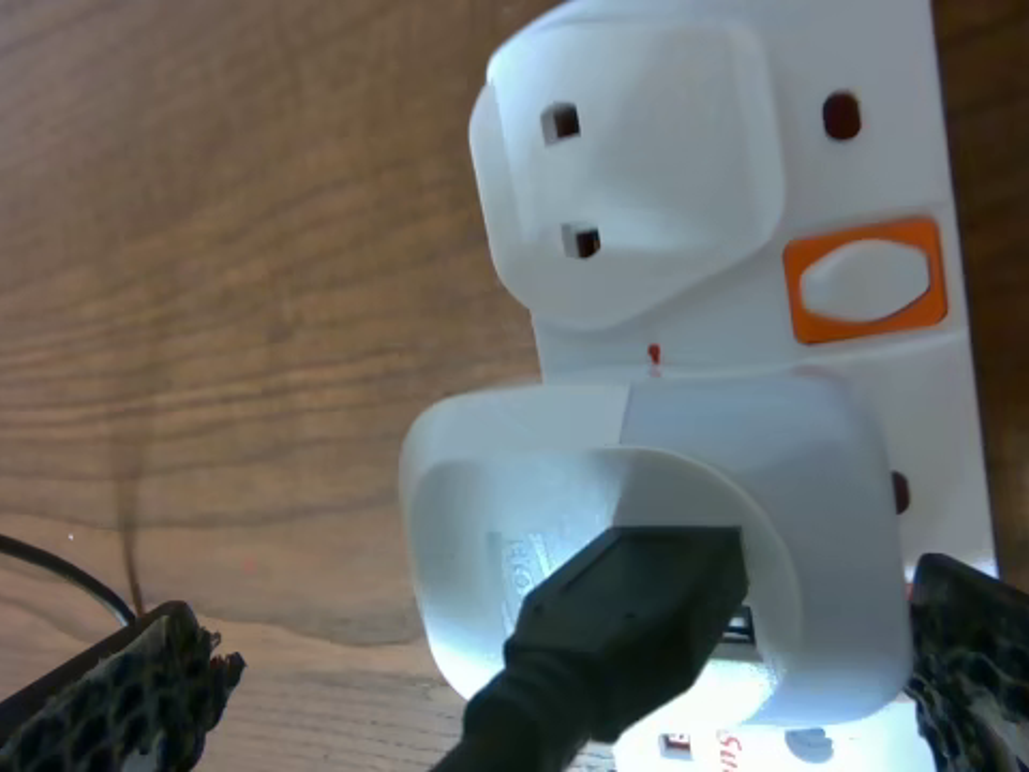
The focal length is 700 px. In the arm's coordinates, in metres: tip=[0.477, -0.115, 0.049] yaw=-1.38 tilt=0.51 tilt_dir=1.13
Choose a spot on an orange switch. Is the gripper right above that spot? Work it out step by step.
Orange switch: at (865, 279)
Spot straight below the gripper: (529, 636)
Offset right in the picture ≈ 0.040 m
Offset up in the picture ≈ 0.049 m
Picture right, in the arm's axes = (cos(yaw), sin(yaw)) = (cos(-1.38), sin(-1.38)) = (0.190, -0.982)
Picture up, in the arm's axes = (-sin(yaw), cos(yaw)) = (0.982, 0.190)
Move = offset right · picture right + offset up · picture up = 0.040 · (0.190, -0.982) + 0.049 · (0.982, 0.190) = (0.056, -0.030) m
New position = tip + move = (0.477, -0.115) + (0.056, -0.030) = (0.533, -0.145) m
Distance to move = √(0.056² + (-0.030)²) = 0.064 m
Lined up (within 0.02 m)? 0.064 ≥ 0.02, so no
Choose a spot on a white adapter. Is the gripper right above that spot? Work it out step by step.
White adapter: at (837, 547)
Spot straight below the gripper: (529, 636)
Offset right in the picture ≈ 0.038 m
Offset up in the picture ≈ 0.019 m
Picture right, in the arm's axes = (cos(yaw), sin(yaw)) = (cos(-1.38), sin(-1.38)) = (0.190, -0.982)
Picture up, in the arm's axes = (-sin(yaw), cos(yaw)) = (0.982, 0.190)
Move = offset right · picture right + offset up · picture up = 0.038 · (0.190, -0.982) + 0.019 · (0.982, 0.190) = (0.026, -0.034) m
New position = tip + move = (0.477, -0.115) + (0.026, -0.034) = (0.503, -0.149) m
Distance to move = √(0.026² + (-0.034)²) = 0.043 m
Lined up (within 0.02 m)? 0.043 ≥ 0.02, so no
